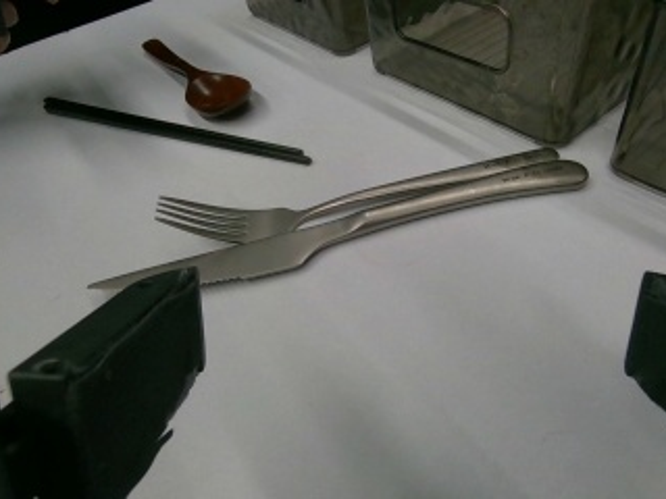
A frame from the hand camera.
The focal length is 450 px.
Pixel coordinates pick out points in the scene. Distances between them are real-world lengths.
* **distance between the spot at pixel column 361, row 287 and the spot at pixel column 111, row 188:** 6.9 inches
* **the spot at pixel column 40, row 250 z-depth:** 9.8 inches
* **z offset the spot at pixel column 421, row 173 from the spot at pixel column 662, row 360:** 6.1 inches
* **the spot at pixel column 40, row 398 depth estimate:** 2.2 inches
* **the spot at pixel column 538, row 55 distance from viewpoint:** 7.8 inches
